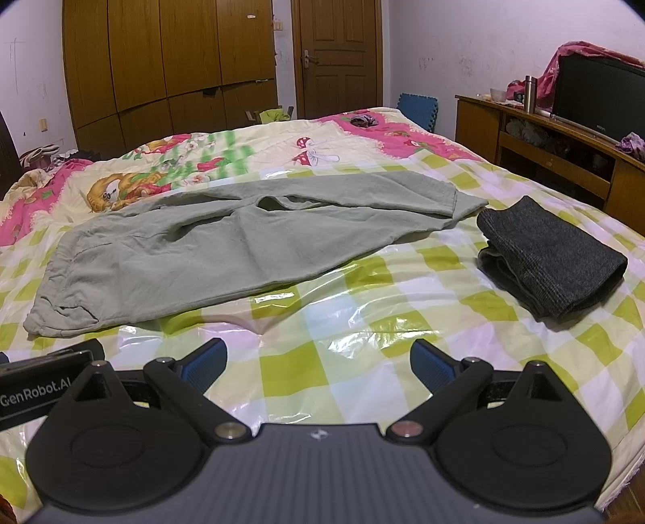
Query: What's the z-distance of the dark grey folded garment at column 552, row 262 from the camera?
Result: 304 millimetres or so.
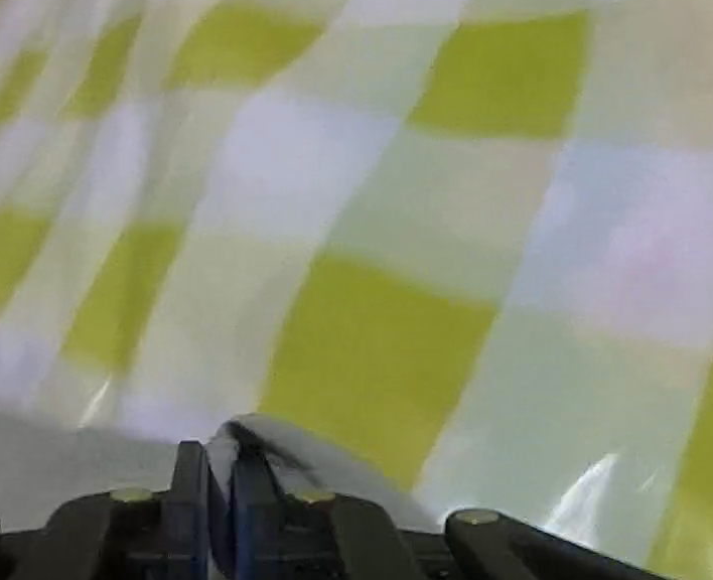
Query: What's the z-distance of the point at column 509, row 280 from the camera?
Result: 199 millimetres or so.
